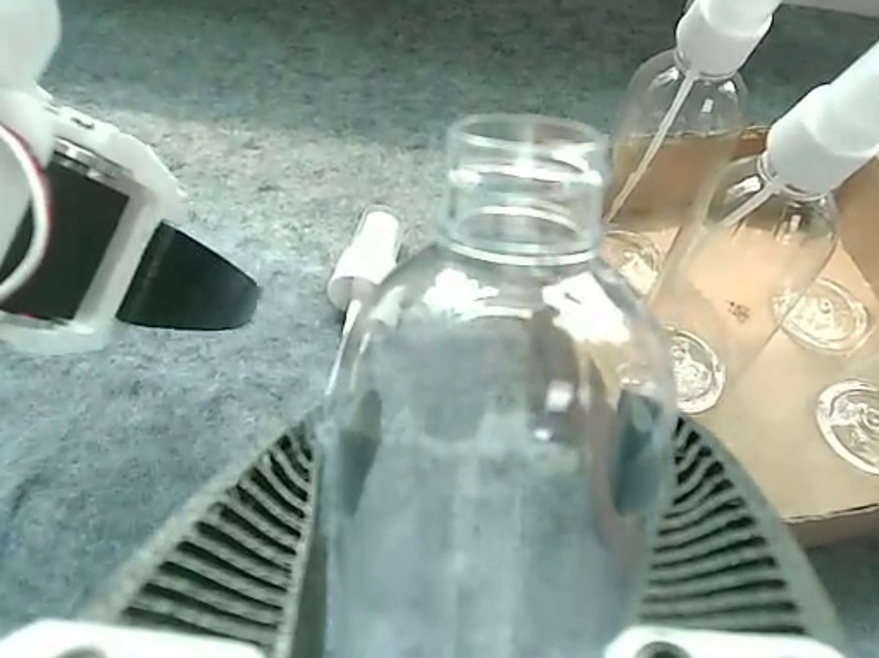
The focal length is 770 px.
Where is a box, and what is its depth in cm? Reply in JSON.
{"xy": [788, 388], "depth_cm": 28.7}
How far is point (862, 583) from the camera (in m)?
0.24
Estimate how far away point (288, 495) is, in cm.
10.1
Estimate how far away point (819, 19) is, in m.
0.46
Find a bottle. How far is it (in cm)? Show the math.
Position in the image: (754, 245)
Endpoints: (725, 169), (835, 243)
Apparent size = √((835 − 725)² + (243 − 169)²) = 133 px
Actual size ≈ 3.7 cm
Depth = focal length × actual size ÷ apparent size = 770 × 3.7 ÷ 133 = 21.4 cm
